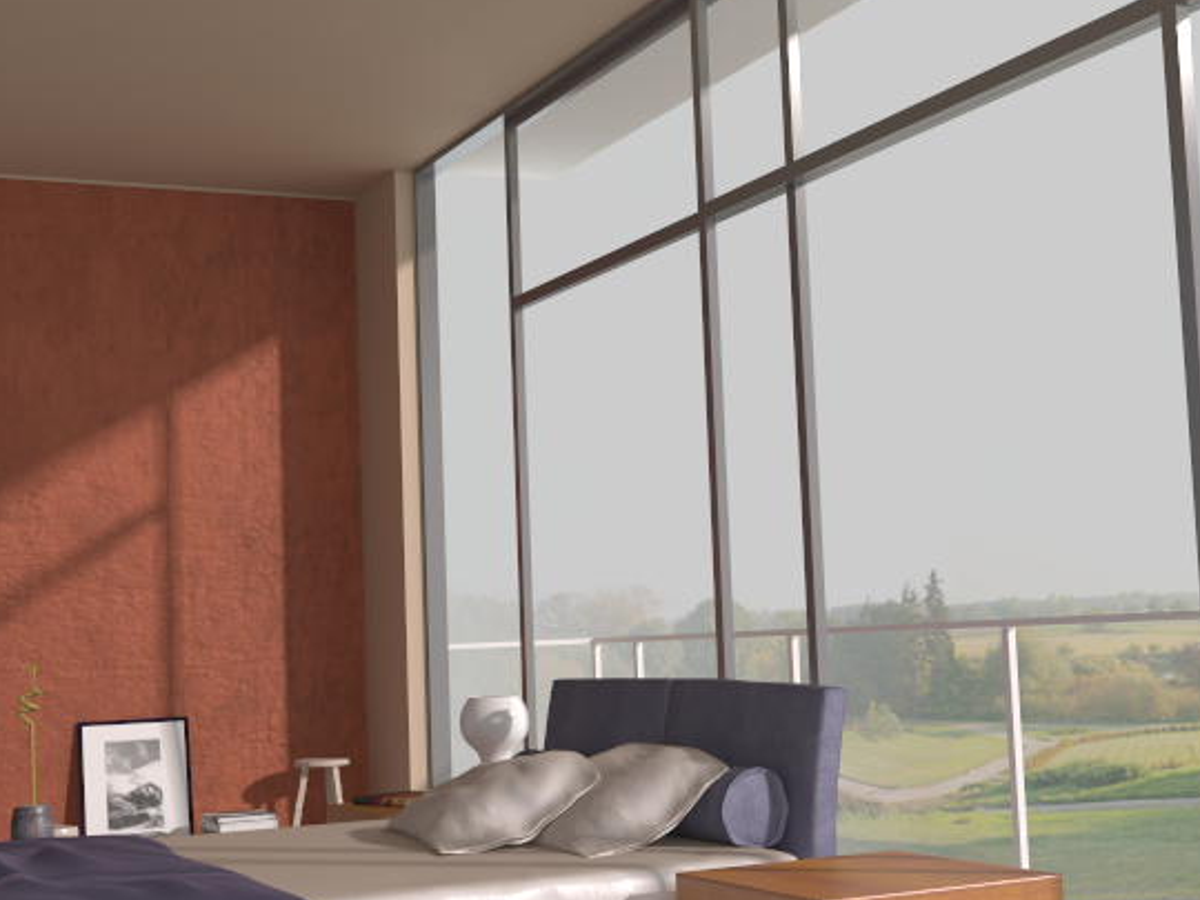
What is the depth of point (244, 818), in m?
8.187
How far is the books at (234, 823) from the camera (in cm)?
819.1
